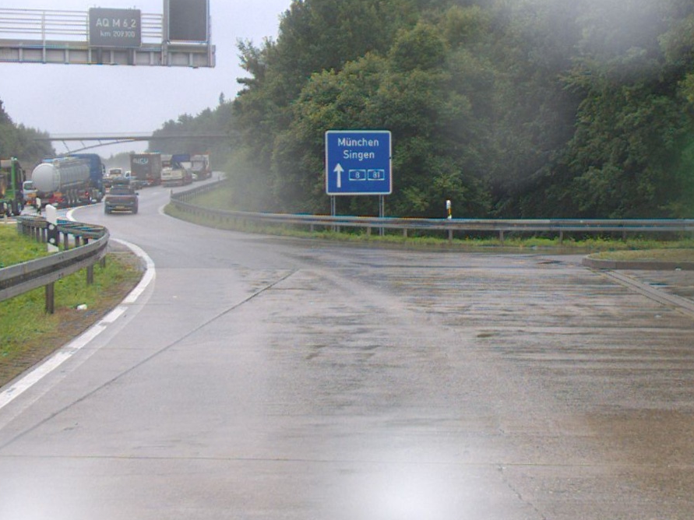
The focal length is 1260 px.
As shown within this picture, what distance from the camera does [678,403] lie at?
29.8 ft

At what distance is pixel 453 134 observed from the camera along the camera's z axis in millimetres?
51668

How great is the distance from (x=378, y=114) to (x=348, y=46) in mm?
11280

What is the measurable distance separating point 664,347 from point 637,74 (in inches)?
1616

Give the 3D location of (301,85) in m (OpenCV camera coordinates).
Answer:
(-2.19, -7.95, 59.70)

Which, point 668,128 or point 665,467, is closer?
point 665,467

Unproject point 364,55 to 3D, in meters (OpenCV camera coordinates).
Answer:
(0.78, -8.41, 53.90)

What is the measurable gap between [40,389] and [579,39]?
52.0 m

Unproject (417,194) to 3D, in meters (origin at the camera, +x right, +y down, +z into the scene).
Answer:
(2.84, -2.53, 50.48)

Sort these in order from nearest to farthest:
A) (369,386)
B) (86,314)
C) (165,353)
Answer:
(369,386) < (165,353) < (86,314)

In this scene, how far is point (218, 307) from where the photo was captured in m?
16.2

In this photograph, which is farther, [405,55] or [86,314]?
[405,55]

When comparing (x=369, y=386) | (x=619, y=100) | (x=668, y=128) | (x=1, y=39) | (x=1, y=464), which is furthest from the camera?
(x=619, y=100)

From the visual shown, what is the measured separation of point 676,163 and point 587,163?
760 cm

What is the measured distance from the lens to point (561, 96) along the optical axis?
59.1m

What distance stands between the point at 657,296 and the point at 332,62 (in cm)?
4395

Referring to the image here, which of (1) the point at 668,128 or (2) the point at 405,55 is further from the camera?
(2) the point at 405,55

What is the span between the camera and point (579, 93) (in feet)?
193

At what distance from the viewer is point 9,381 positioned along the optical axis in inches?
394

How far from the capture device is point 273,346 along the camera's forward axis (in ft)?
39.9

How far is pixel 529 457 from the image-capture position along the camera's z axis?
23.6ft

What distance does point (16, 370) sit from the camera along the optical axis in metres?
10.6

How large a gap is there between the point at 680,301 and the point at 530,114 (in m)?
48.7
